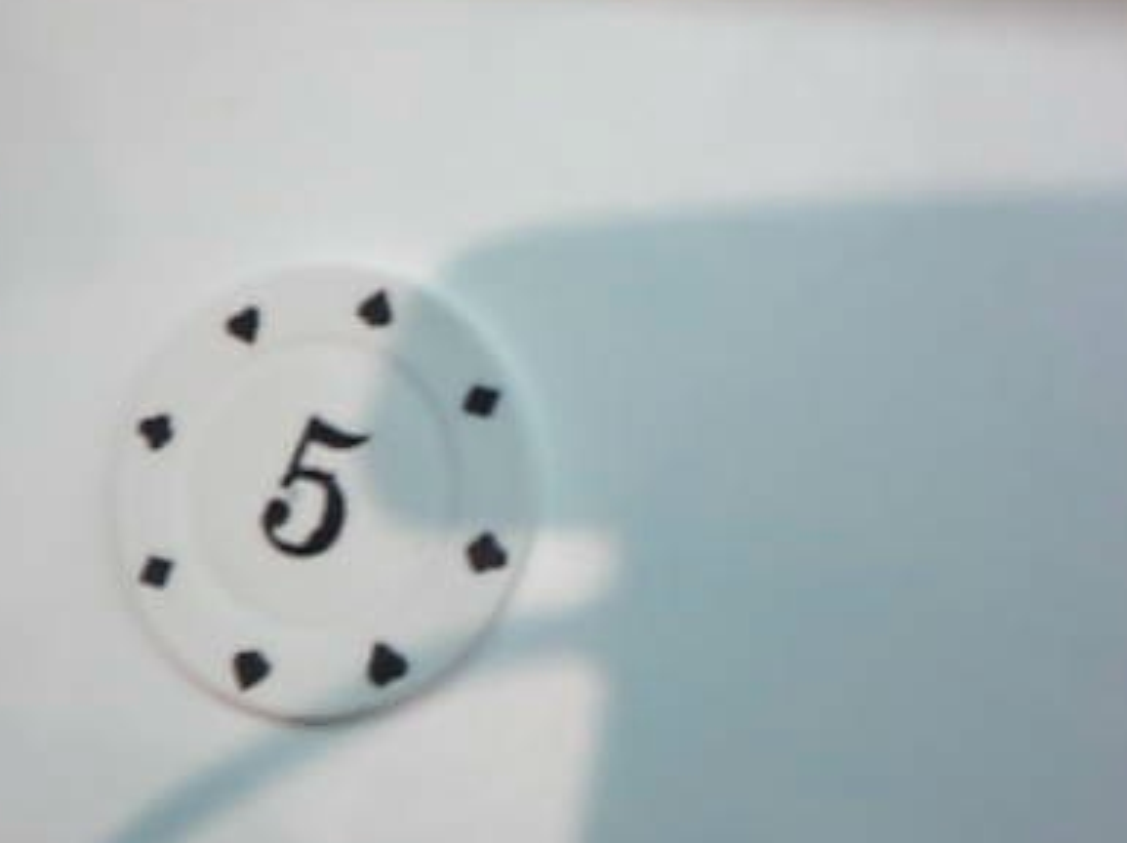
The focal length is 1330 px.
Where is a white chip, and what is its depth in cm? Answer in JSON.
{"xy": [326, 493], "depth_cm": 11.5}
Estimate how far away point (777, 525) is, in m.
0.102
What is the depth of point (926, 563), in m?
0.098
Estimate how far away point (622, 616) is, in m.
0.105
